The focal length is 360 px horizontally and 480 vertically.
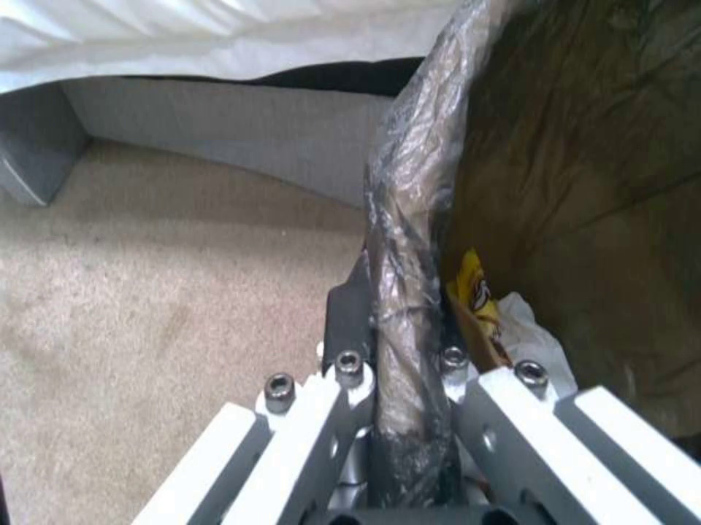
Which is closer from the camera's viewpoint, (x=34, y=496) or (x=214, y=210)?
(x=34, y=496)

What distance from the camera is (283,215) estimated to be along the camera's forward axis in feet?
2.08

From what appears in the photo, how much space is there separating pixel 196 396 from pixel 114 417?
0.11 meters

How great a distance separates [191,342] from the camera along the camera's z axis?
52.1cm

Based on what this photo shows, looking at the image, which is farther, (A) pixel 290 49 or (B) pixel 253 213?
(B) pixel 253 213

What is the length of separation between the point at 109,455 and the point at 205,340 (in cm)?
15.6

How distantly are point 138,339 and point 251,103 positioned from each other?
32.1 centimetres

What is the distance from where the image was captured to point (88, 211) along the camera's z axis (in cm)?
62.3

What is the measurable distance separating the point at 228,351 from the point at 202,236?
17.6cm

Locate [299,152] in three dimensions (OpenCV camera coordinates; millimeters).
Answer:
(-84, -146, 601)

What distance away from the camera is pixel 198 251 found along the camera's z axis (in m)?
0.59

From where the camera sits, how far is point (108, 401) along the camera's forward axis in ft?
1.57

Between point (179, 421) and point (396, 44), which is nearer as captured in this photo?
point (396, 44)

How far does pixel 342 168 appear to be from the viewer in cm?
59.3

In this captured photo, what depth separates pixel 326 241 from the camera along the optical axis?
61.0 cm

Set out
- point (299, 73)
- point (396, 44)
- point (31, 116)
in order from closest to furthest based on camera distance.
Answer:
1. point (396, 44)
2. point (299, 73)
3. point (31, 116)

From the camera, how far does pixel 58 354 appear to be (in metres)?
0.51

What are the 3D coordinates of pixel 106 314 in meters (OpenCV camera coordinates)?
(-0.371, 0.055, 0.536)

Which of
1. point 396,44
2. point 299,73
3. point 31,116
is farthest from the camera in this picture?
point 31,116

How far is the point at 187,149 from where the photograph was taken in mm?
678

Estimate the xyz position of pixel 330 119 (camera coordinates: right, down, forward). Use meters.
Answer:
(-0.028, -0.168, 0.538)

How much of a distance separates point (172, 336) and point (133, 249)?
15.6 cm

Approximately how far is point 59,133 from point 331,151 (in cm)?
48.7
